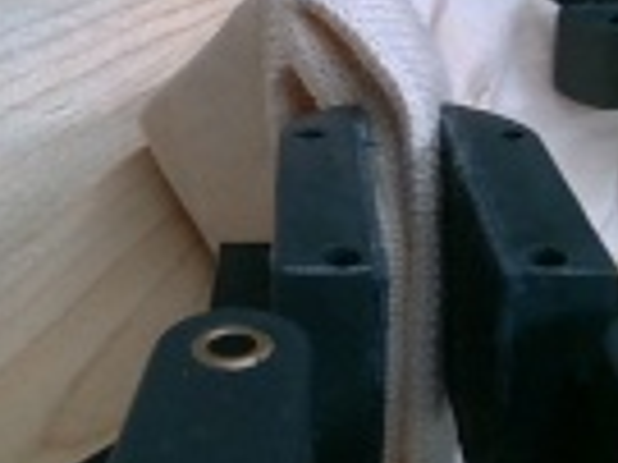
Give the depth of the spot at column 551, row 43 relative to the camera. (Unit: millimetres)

Roughly 204 mm from the viewpoint.

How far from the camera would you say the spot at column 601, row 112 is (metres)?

Its depth is about 0.213 m.

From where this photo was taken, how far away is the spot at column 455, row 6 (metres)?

The camera is 0.193 m from the spot at column 455, row 6.

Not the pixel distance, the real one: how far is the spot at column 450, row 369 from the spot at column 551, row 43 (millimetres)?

Estimated: 126 mm.

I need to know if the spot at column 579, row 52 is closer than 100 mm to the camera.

No.

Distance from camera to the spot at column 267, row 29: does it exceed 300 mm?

No.

